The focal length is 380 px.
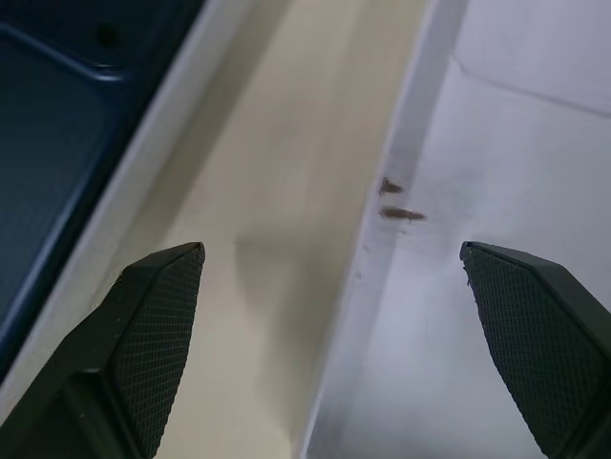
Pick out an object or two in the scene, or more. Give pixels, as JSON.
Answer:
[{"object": "lid", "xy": [476, 239]}]

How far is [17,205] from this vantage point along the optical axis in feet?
0.284

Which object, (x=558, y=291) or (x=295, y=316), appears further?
(x=295, y=316)

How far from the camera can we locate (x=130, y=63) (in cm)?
9.8

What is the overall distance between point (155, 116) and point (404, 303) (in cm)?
8.9

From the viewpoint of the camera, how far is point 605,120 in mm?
118

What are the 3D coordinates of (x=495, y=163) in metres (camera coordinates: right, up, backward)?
(0.060, 0.021, -0.116)

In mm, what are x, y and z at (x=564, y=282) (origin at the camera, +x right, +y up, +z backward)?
(50, -10, -71)

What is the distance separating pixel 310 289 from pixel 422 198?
1.71 inches

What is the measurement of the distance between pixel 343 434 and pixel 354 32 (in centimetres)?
12.4

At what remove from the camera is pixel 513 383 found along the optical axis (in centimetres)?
7.6

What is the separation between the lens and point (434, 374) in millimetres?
107

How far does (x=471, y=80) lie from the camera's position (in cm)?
11.9

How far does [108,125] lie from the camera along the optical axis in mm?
97

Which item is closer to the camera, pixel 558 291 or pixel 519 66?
pixel 558 291

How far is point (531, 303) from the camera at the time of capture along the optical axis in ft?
0.242

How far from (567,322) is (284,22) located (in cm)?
11.4

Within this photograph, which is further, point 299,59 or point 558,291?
point 299,59
